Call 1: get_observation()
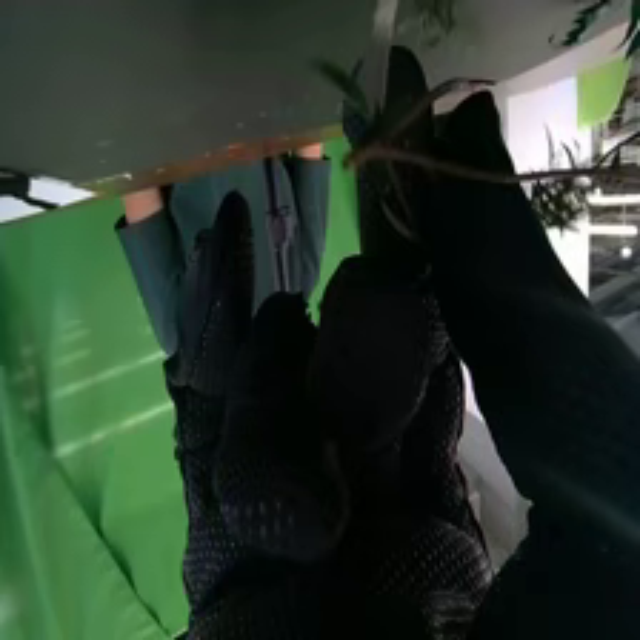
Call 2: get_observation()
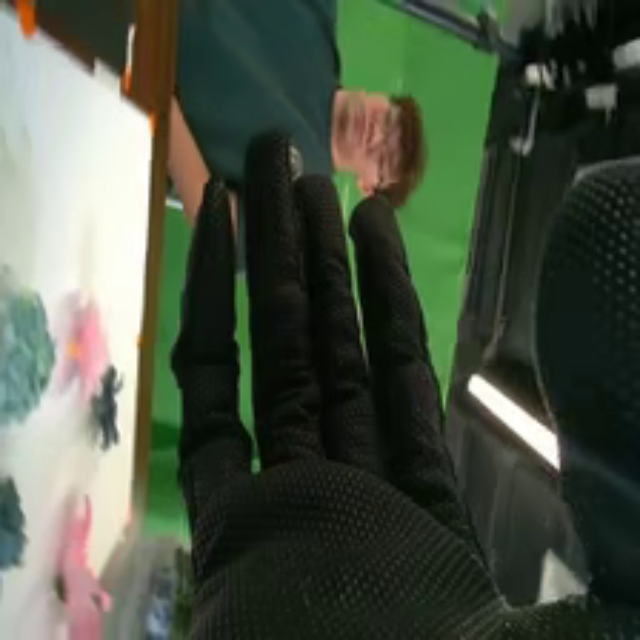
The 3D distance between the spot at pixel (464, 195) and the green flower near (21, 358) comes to 1574 millimeters.
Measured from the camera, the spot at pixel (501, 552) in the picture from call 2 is 2262 millimeters away.
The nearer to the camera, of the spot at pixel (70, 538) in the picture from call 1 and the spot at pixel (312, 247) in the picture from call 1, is the spot at pixel (312, 247) in the picture from call 1.
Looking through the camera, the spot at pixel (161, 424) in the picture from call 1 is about 1284 millimeters away.
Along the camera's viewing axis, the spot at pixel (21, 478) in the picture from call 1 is 1130 millimeters out.
